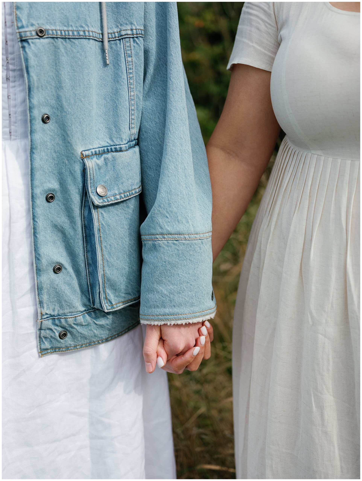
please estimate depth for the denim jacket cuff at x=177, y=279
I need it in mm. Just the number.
819
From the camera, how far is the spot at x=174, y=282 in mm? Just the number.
819
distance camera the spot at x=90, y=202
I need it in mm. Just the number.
801
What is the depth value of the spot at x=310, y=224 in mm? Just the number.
818
